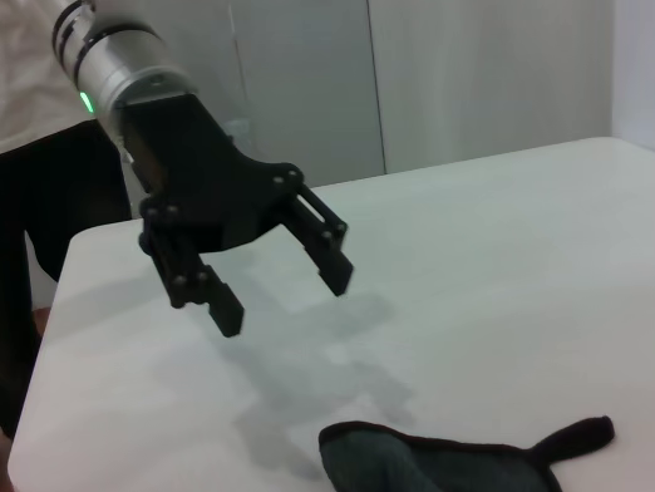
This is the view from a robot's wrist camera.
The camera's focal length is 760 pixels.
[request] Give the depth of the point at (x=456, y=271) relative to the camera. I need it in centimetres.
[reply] I'd say 58.1 cm.
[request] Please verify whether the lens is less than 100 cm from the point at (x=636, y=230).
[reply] Yes.
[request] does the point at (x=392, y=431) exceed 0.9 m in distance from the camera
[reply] No.
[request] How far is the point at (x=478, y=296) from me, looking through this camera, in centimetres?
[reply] The depth is 54.1 cm.
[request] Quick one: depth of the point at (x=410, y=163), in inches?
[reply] Approximately 73.7 in.
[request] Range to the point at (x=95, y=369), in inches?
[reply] That's 20.5 in.
